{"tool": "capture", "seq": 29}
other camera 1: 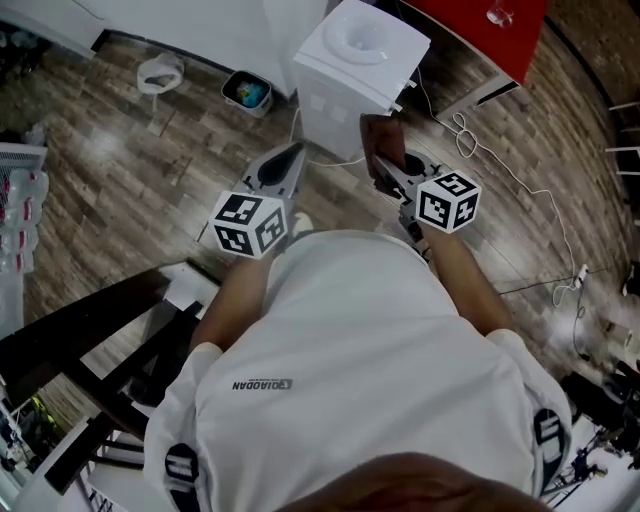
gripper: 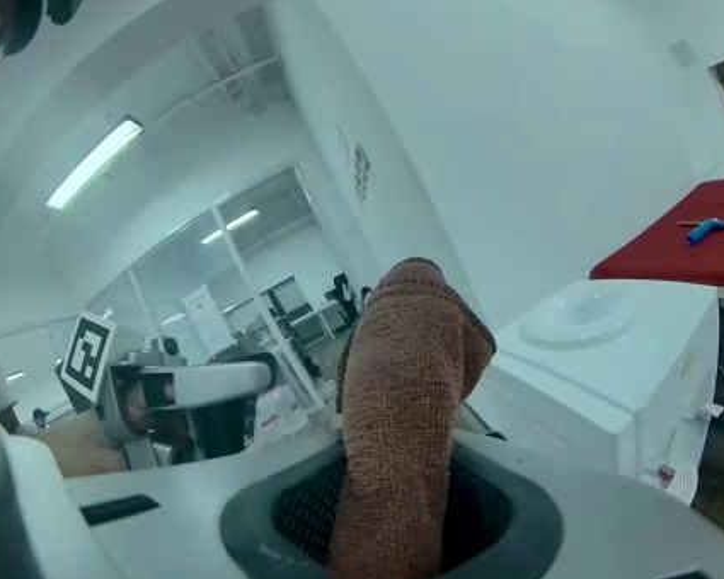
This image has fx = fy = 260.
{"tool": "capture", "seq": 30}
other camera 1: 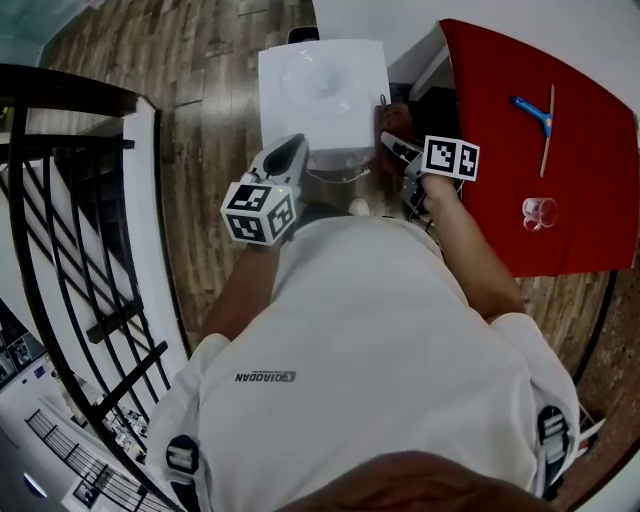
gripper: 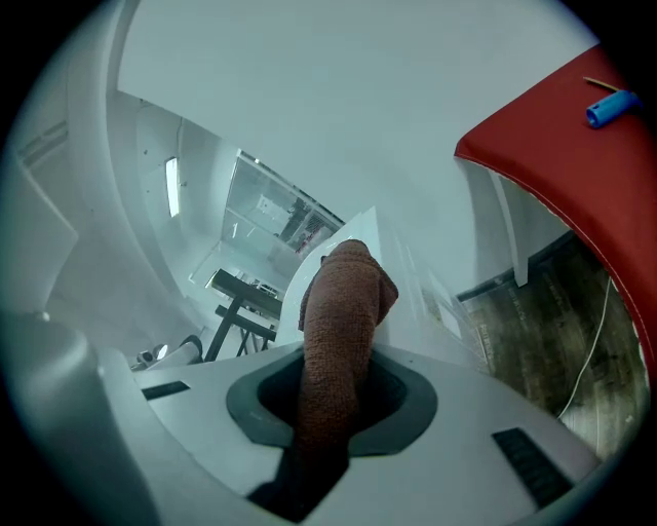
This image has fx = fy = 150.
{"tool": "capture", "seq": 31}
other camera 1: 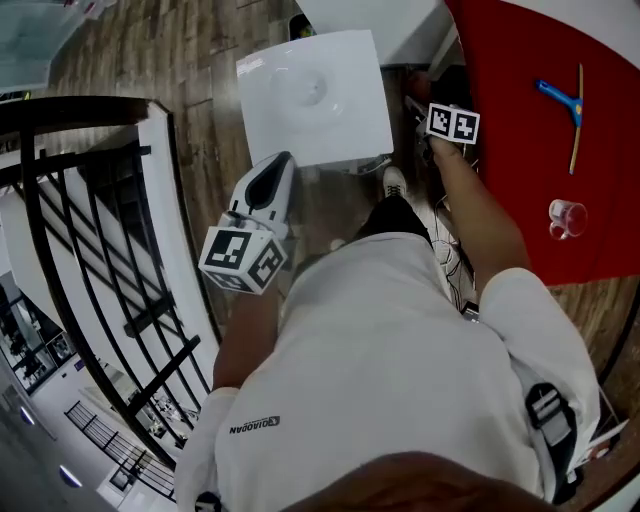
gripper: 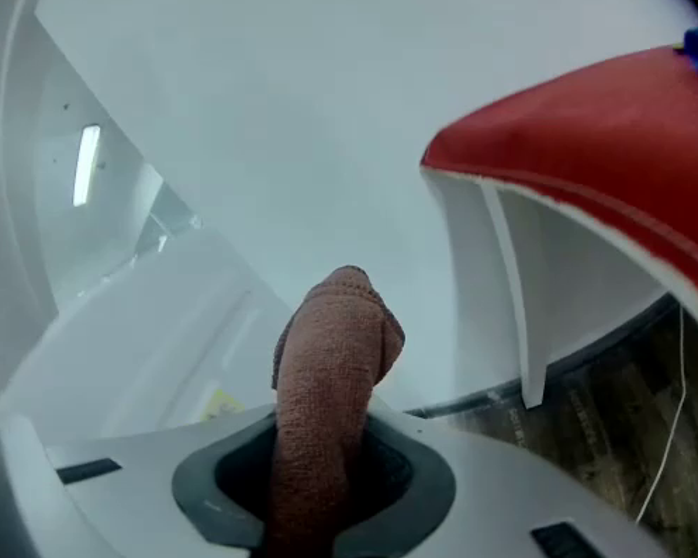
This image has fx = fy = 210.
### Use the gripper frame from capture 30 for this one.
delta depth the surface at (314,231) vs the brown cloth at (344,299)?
It's 2838 mm deeper.

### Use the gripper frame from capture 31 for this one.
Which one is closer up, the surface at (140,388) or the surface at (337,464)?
The surface at (337,464) is closer to the camera.

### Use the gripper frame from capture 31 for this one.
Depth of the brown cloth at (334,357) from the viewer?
Estimated at 78 mm.

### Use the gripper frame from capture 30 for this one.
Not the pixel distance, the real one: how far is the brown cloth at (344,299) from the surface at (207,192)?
My estimate is 3891 mm.

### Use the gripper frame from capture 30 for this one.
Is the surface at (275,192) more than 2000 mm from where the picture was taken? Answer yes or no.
Yes

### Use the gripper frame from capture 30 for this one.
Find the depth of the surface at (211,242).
Close to 3617 mm.

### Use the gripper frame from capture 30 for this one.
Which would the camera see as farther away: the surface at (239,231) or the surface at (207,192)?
That's the surface at (239,231).

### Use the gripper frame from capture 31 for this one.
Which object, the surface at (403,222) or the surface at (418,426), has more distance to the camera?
The surface at (403,222) is more distant.

